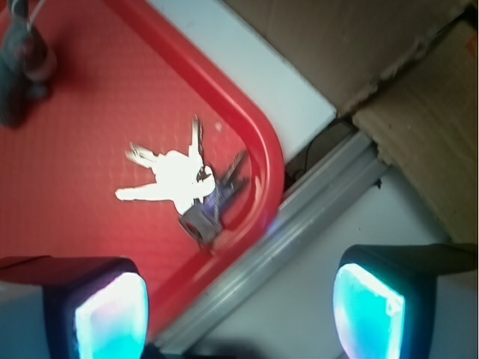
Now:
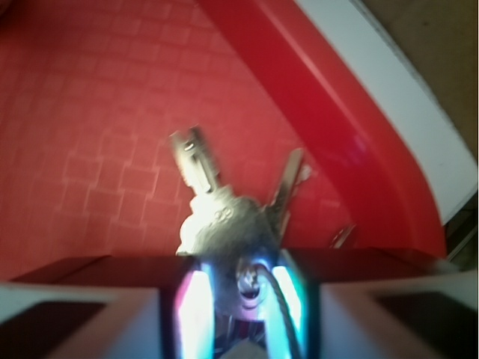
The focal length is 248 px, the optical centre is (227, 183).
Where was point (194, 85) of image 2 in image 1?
[161, 96]
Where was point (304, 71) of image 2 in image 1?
[205, 81]
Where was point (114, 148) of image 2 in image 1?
[130, 133]
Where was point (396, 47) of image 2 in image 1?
[269, 46]
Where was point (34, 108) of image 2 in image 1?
[90, 122]
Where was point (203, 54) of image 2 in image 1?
[162, 79]
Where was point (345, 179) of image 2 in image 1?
[236, 127]
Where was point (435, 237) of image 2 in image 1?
[274, 144]
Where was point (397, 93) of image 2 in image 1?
[270, 74]
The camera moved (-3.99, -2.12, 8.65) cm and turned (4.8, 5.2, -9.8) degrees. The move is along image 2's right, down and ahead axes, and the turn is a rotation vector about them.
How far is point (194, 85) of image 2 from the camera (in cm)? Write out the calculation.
In image 1: (161, 96)
Lens distortion: small
With the camera's turn undone = (161, 96) rotated by (-4.8, -5.2, 9.8) degrees = (153, 105)
Shift in x = 153 − 194 = -41 px
Pixels from centre = 153 − 227 = -74 px
Depth = (focal length × move right − pixels from centre × move ahead) / shift = (248 × (-3.99) − (-74) × 8.65) / (-41) = (-989.52 − (-640.1)) / (-41) = -349.42 / (-41) = 8.5 cm
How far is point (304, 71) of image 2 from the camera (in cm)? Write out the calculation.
In image 1: (205, 81)
Lens distortion: small
With the camera's turn undone = (205, 81) rotated by (-4.8, -5.2, 9.8) degrees = (199, 100)
Shift in x = 199 − 304 = -105 px
Pixels from centre = 199 − 227 = -28 px
Depth = (focal length × move right − pixels from centre × move ahead) / shift = (248 × (-3.99) − (-28) × 8.65) / (-105) = (-989.52 − (-242.2)) / (-105) = -747.32 / (-105) = 7.1 cm
